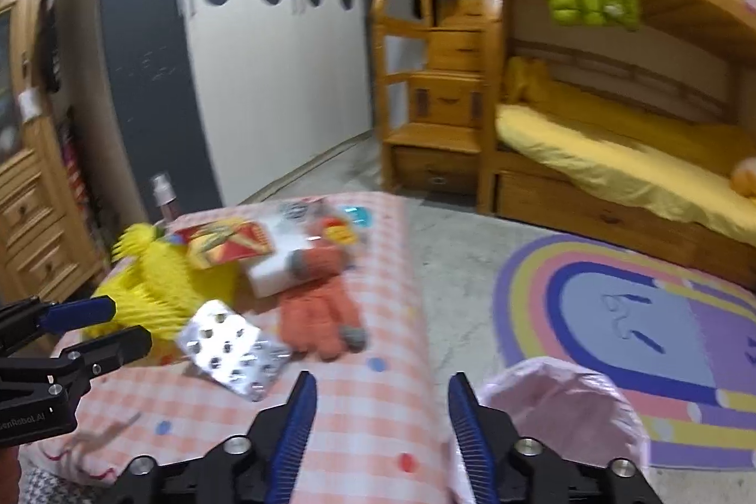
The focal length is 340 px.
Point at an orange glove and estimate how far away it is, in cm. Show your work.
Position in the image: (318, 313)
Opposite edges: (280, 314), (348, 296)
Apparent span = √((348 − 280)² + (314 − 296)²) = 70 px
Real span ≈ 6.6 cm
Distance = focal length × real span / apparent span = 340 × 6.6 / 70 = 32.1 cm
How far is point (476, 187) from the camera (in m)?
1.396
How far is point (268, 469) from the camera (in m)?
0.071
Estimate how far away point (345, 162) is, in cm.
198.8
